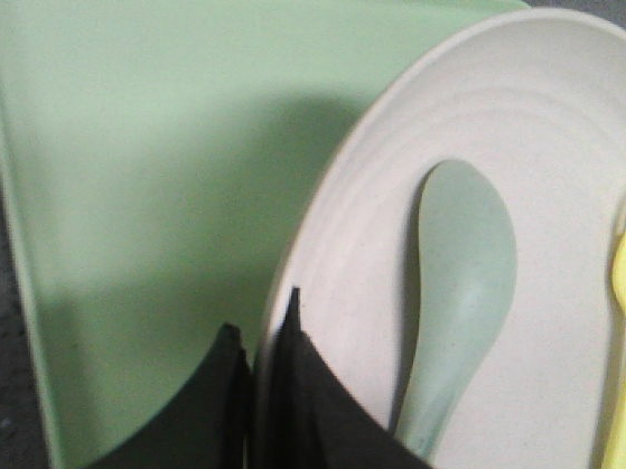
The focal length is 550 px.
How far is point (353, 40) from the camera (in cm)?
28.5
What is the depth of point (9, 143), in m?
0.185
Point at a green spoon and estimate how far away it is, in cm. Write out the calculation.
Pixel: (467, 246)
Endpoints: (449, 416), (475, 169)
Size in pixels = √((475 - 449)² + (416 - 169)²) = 248 px
Real size ≈ 8.1 cm
Depth = focal length · real size / size in pixels = 550 · 8.1 / 248 = 18.0 cm
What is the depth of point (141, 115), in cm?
21.5
